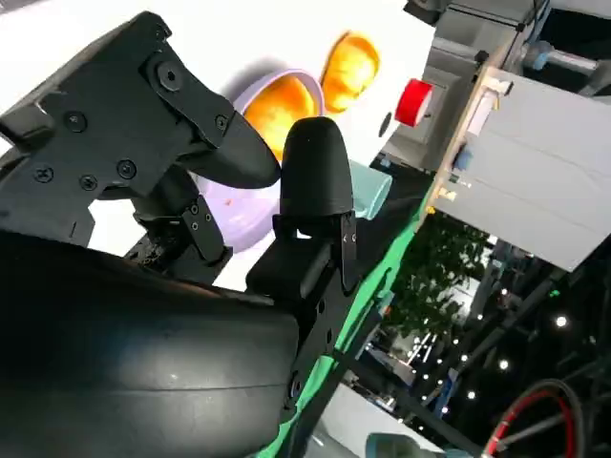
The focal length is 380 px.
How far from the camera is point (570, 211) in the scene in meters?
2.09

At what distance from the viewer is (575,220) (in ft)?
6.91

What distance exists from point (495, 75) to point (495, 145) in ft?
1.22

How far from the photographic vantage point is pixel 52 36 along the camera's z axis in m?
0.17

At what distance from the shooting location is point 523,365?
4624 mm

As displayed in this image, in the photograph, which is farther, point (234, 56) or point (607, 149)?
point (607, 149)

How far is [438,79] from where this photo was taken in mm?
2101

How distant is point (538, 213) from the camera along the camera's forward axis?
216.9 cm

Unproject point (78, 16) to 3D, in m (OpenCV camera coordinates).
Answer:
(-0.109, -0.104, 0.178)

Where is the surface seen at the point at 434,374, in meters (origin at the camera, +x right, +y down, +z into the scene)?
(1.636, 1.801, 4.722)

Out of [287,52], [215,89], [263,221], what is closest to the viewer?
[215,89]

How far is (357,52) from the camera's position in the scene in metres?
0.45

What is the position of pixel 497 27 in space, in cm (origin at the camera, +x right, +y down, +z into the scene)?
(111.1, -119.4, 214.1)

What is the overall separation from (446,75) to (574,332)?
354.7cm

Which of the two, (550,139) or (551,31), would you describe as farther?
(551,31)

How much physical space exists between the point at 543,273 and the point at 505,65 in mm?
3287

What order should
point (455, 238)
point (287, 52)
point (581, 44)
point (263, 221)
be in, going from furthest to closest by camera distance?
point (455, 238) > point (581, 44) > point (263, 221) > point (287, 52)

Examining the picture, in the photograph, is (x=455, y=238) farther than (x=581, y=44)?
Yes

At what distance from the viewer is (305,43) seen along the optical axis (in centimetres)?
37.7

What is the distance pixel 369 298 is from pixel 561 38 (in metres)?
2.43

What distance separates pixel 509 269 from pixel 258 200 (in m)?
4.91

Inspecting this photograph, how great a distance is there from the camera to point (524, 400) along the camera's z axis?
4353 millimetres

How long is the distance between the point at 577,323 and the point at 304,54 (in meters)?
4.89
